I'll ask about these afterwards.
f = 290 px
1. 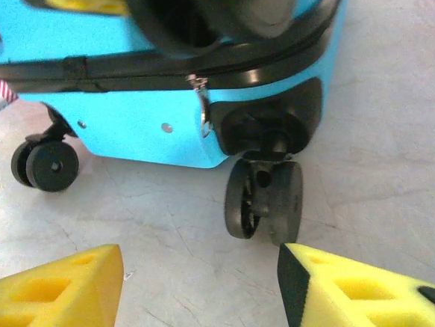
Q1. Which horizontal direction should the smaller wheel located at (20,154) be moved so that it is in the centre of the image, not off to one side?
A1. Right

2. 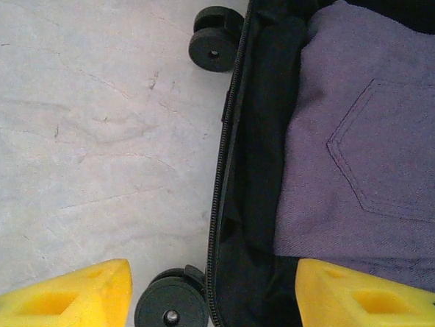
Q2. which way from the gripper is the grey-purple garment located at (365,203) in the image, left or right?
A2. Right

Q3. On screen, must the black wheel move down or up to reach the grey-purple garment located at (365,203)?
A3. Down

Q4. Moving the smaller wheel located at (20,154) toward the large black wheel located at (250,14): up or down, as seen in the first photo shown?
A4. Up

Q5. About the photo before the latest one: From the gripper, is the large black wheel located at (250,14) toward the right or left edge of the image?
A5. Right

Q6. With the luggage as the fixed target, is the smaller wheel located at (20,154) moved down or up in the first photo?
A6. Up

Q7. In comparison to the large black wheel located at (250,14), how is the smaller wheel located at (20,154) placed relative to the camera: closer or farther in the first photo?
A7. Farther

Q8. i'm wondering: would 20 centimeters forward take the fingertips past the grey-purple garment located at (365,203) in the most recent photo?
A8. Yep

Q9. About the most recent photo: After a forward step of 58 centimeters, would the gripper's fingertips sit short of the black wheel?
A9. Nope

